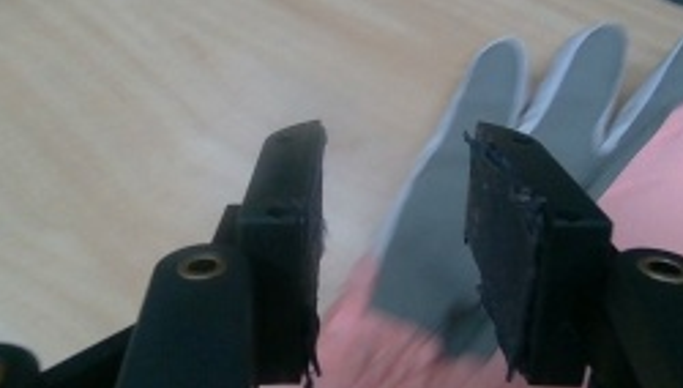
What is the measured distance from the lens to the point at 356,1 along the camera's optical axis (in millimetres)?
264

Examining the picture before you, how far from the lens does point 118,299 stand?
0.656 feet

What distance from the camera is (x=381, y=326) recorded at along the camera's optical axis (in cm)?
15.4

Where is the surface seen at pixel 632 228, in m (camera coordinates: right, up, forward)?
(0.079, -0.009, 0.163)

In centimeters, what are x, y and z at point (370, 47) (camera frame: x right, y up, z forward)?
(1.2, 6.2, 24.9)

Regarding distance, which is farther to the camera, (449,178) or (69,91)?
(69,91)

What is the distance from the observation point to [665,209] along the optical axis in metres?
0.161

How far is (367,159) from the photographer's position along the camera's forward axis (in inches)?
8.70

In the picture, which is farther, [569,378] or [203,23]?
[203,23]

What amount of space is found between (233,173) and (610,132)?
0.131 m

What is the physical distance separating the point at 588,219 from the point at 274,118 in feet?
0.565

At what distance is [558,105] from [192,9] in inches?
6.60

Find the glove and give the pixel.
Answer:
[583,178]

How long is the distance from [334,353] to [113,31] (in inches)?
7.43

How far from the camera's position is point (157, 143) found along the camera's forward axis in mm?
231

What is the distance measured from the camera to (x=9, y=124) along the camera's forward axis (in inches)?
9.45

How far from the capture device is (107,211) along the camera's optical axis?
21.7 cm

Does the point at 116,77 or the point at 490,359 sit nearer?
the point at 490,359
